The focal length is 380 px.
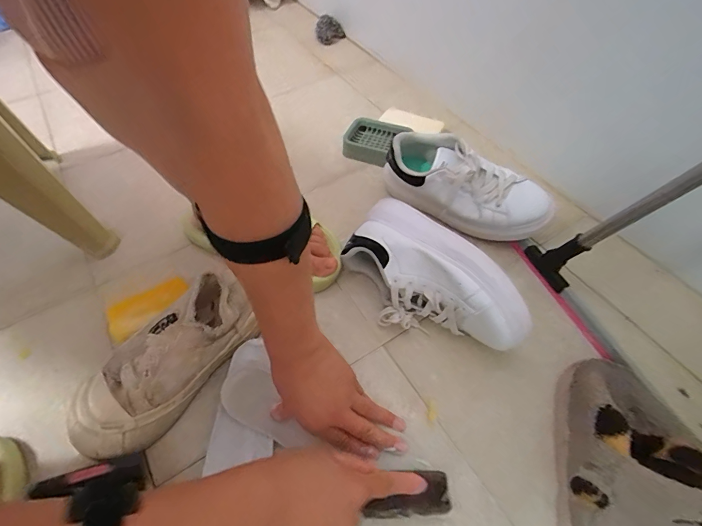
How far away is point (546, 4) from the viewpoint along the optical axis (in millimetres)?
483

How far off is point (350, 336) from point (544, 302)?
0.905 feet

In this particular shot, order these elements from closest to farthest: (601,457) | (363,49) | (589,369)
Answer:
(601,457)
(589,369)
(363,49)

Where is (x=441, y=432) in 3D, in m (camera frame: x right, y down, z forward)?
(0.104, 0.195, 0.434)

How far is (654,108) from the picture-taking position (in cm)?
47.4

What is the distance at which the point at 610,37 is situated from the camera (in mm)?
422

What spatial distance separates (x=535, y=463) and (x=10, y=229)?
2.763 ft

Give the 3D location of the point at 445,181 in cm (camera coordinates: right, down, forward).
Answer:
(13.5, -11.7, 54.4)

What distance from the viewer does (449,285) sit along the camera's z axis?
45.5 cm

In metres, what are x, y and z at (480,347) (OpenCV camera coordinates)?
(0.171, 0.112, 0.500)

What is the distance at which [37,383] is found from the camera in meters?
0.468

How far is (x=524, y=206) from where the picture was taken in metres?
0.530

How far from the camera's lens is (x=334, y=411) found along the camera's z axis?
0.389m

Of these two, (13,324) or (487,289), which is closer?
(487,289)

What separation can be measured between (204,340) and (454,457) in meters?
0.311

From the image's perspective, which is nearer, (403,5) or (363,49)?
(403,5)

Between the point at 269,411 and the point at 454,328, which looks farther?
the point at 454,328

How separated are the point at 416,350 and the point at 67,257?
1.801 ft

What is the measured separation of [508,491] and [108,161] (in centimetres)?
79.2

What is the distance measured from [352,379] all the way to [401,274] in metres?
0.145

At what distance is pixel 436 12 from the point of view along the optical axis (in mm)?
729

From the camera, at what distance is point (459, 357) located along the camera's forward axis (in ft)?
1.605

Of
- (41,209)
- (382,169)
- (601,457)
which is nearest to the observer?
(601,457)
